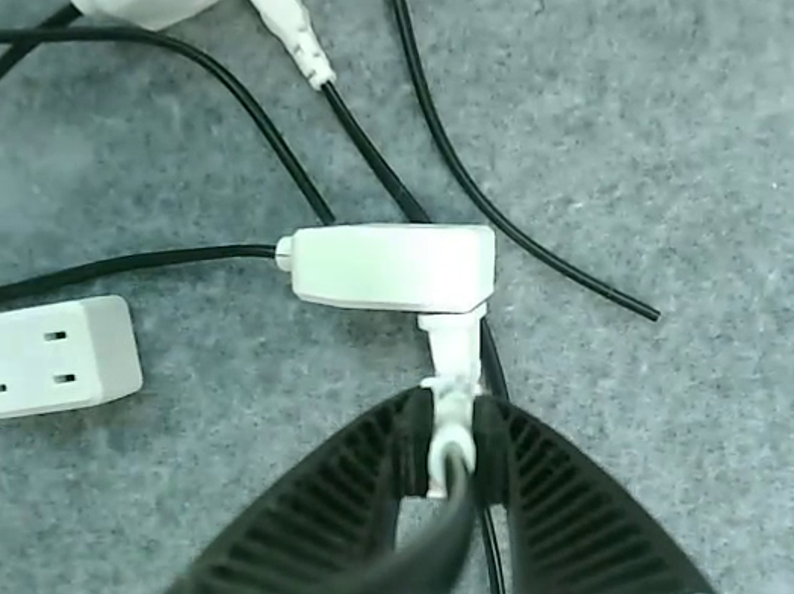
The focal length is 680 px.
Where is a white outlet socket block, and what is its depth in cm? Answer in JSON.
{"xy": [58, 358], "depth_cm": 18.3}
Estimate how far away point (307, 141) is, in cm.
19.6
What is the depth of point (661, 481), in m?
0.20
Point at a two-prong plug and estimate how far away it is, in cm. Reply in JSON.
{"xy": [397, 265], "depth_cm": 16.6}
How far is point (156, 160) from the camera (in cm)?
19.9
